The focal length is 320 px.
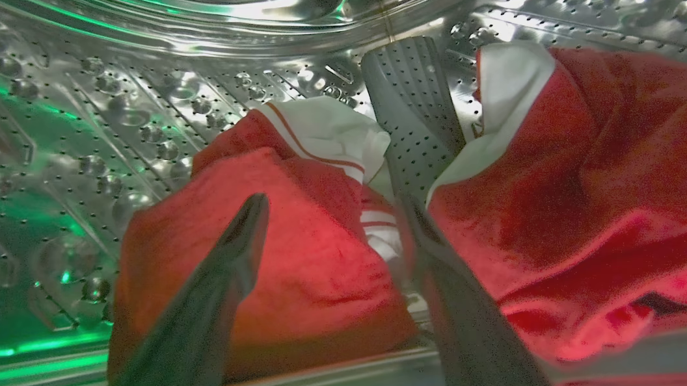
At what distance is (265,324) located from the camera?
136mm

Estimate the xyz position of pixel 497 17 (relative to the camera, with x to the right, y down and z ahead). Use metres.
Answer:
(0.134, -0.154, 0.274)

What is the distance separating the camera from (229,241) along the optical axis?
3.39 inches

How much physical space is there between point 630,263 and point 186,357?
140mm

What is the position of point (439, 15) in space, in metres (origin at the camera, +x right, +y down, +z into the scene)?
(0.089, -0.165, 0.292)

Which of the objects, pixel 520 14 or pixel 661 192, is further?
pixel 520 14

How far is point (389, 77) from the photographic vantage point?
0.866 feet

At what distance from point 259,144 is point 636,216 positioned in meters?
0.161

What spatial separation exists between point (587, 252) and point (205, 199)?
0.512ft

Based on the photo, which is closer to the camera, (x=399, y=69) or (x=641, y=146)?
(x=641, y=146)

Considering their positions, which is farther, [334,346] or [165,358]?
[334,346]

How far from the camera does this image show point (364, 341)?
138mm

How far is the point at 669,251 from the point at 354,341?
118 mm

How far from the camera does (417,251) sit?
0.279 feet

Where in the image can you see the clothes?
(288, 262)

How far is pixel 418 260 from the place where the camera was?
0.277 feet

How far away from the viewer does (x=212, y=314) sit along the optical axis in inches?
2.65

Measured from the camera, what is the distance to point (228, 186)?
5.87 inches
